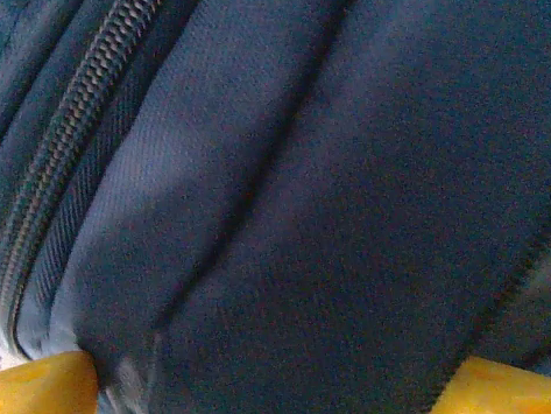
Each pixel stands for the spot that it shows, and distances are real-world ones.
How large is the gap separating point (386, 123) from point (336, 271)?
26mm

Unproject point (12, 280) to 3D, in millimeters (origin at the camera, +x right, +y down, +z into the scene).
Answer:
(-53, 15, 89)

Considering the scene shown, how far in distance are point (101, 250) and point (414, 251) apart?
5.6 cm

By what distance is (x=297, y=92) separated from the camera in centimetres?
7.7

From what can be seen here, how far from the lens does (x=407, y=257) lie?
0.078 meters

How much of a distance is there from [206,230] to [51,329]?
0.134 ft

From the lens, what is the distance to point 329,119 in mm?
77

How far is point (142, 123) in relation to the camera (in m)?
0.081

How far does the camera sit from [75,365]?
3.25 inches

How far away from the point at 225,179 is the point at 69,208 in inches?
1.24

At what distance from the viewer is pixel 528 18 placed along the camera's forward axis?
73 mm

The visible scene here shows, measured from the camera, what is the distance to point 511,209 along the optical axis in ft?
0.252

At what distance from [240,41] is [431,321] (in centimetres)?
5.8

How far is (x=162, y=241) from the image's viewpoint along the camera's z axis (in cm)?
8.2

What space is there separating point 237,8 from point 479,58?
0.132 ft

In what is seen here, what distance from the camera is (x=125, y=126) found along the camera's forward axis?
82mm

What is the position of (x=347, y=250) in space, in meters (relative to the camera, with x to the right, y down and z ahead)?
(0.012, 0.007, 0.077)

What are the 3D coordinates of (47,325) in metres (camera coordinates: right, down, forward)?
(-0.047, 0.024, 0.092)
